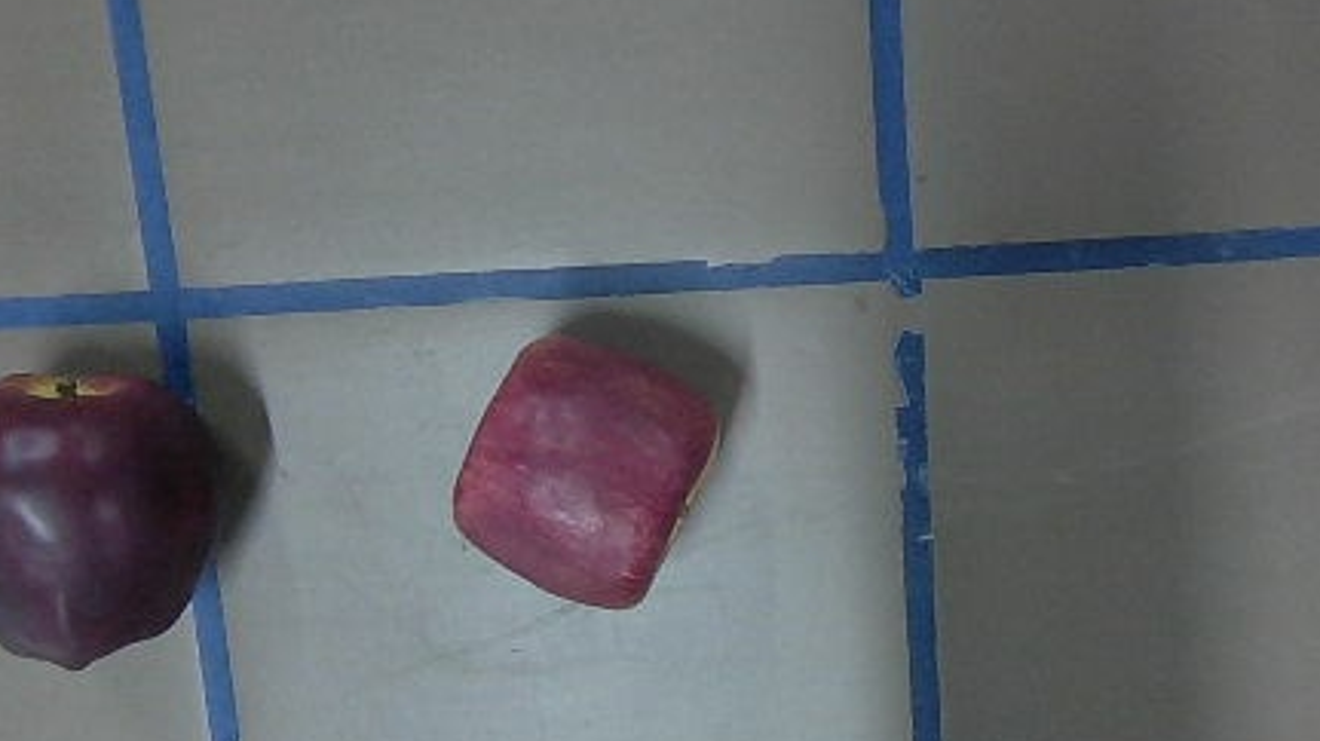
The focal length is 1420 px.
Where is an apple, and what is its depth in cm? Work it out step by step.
Pixel: (75, 479)
Edges: (73, 375), (73, 669)
Size in the image = 669 - 375 = 294 px
Real size ≈ 8.8 cm
Distance from the camera = focal length × real size / size in the image = 1420 × 8.8 / 294 = 42.5 cm
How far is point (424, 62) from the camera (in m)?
0.445
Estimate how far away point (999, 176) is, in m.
0.449
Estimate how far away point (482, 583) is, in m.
0.475
